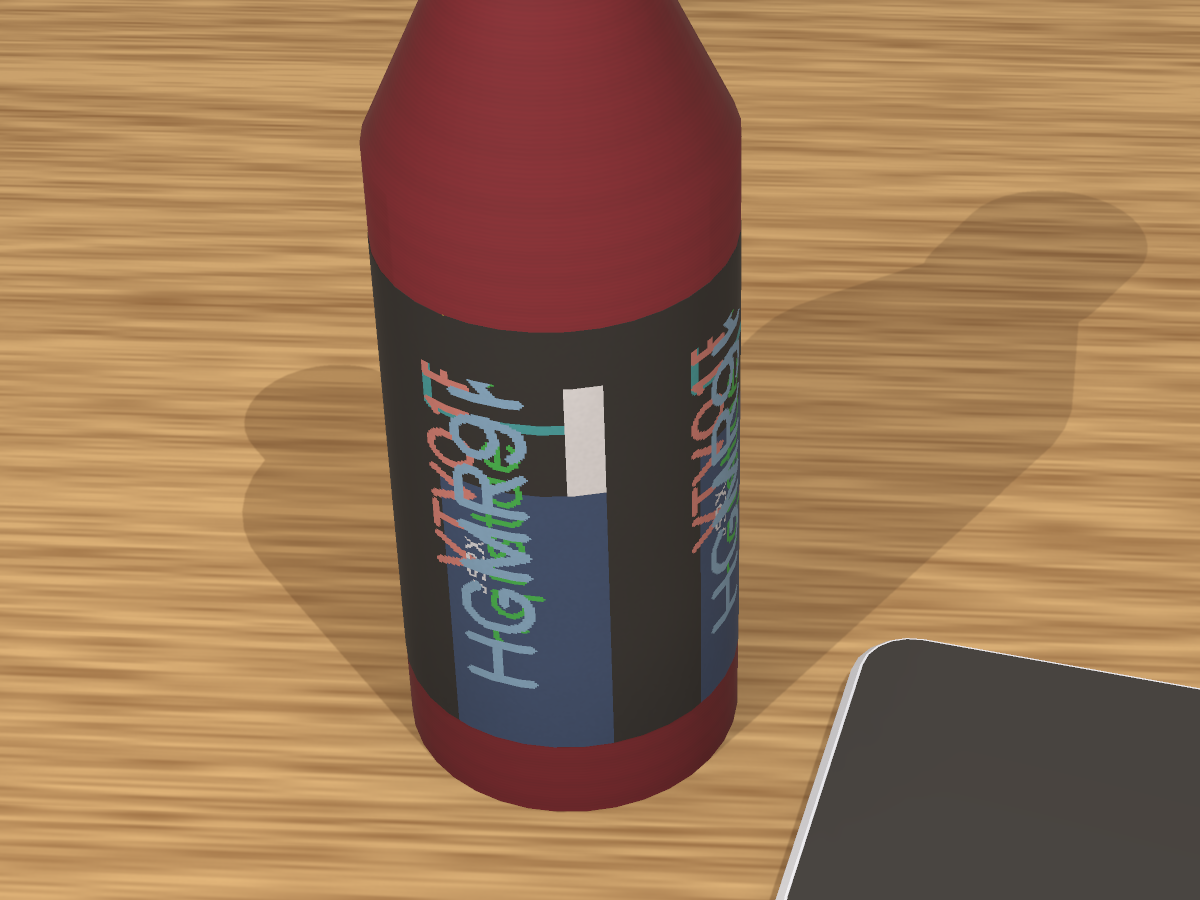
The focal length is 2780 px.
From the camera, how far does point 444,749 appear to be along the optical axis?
0.465 meters

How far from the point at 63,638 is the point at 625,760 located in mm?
109

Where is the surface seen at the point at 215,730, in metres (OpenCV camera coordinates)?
(-0.066, 0.048, 0.477)

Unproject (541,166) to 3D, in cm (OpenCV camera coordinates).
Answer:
(-0.8, -3.9, 38.6)

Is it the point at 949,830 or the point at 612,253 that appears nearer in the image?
the point at 612,253

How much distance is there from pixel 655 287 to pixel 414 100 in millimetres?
43

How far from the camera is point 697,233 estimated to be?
0.399 metres

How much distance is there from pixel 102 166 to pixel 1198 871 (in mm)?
302

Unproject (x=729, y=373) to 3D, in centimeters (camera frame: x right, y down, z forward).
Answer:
(2.0, -1.2, 42.5)

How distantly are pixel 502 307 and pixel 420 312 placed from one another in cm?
1.5

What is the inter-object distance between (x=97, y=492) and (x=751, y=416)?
126mm

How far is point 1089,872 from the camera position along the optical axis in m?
0.435

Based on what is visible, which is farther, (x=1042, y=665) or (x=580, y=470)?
(x=1042, y=665)

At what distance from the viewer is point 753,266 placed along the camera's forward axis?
0.580 m

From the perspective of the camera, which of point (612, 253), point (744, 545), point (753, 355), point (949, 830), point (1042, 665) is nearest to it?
point (612, 253)

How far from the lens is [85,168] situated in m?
0.616

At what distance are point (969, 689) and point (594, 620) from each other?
0.240 feet

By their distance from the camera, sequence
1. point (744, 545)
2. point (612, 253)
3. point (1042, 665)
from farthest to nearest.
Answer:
point (744, 545), point (1042, 665), point (612, 253)

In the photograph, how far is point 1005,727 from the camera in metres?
0.461

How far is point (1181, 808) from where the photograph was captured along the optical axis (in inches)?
17.53

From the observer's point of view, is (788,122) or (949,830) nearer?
(949,830)

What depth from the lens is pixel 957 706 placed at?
465mm

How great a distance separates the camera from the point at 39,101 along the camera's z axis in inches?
25.16
